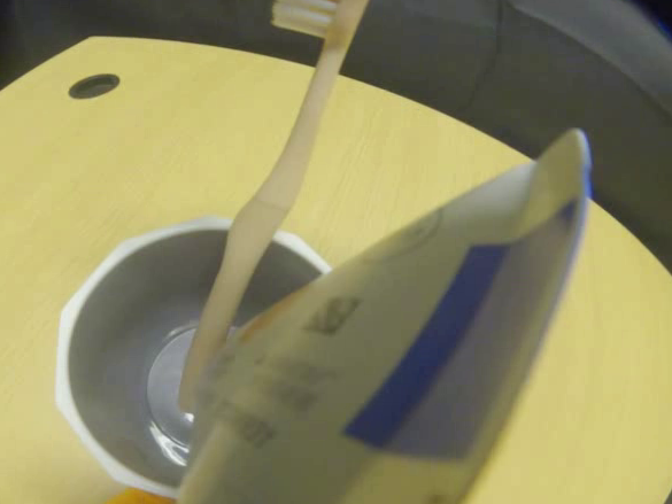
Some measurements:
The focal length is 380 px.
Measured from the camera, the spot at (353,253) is 24.2 cm away.
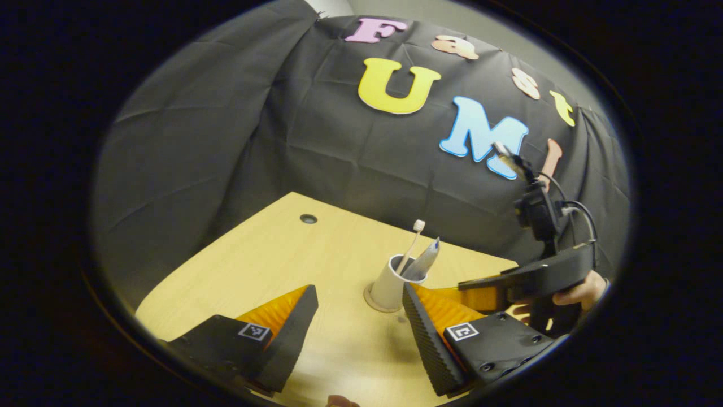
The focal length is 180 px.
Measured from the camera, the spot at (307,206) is 71.6 cm away.
